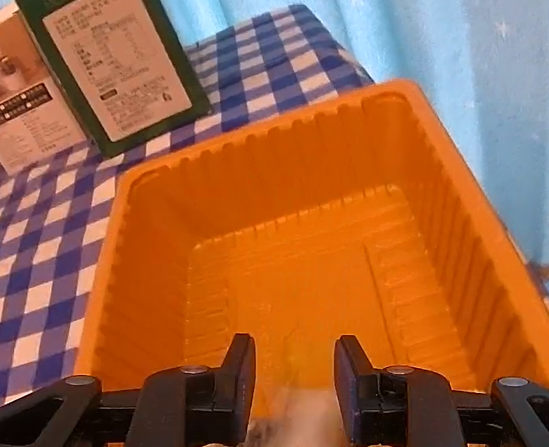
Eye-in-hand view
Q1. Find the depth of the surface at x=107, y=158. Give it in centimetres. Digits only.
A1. 53.5

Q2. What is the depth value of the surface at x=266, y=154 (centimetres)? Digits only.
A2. 34.7

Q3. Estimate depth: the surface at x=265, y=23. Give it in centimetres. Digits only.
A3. 68.5

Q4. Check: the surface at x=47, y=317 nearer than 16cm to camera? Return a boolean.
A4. false

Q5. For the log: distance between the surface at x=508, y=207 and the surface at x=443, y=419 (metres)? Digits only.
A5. 0.989

